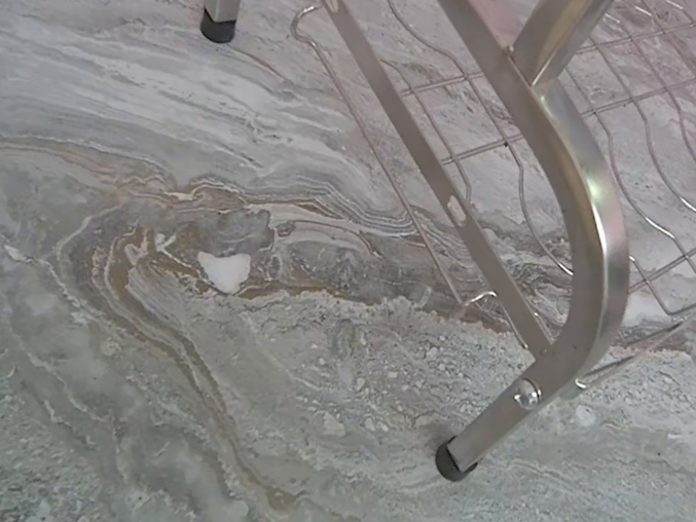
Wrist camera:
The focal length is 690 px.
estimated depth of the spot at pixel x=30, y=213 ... 29.2 cm
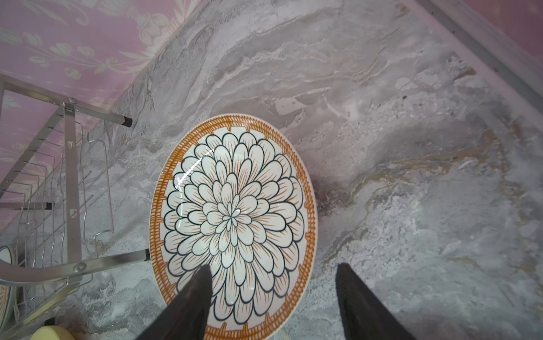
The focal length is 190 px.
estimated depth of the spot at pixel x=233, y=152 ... 23.1 cm
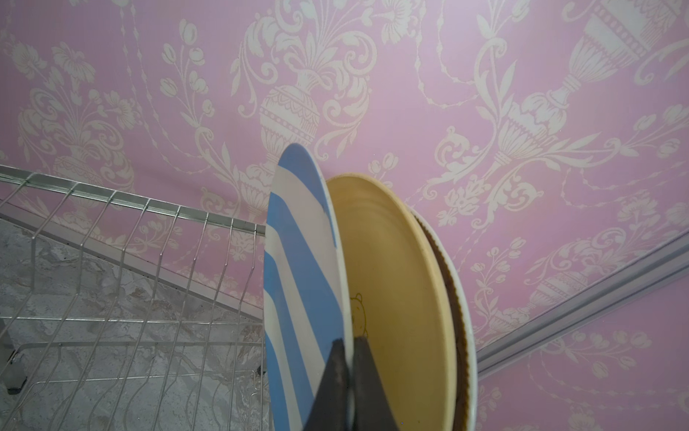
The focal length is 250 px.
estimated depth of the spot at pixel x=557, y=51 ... 27.4 cm
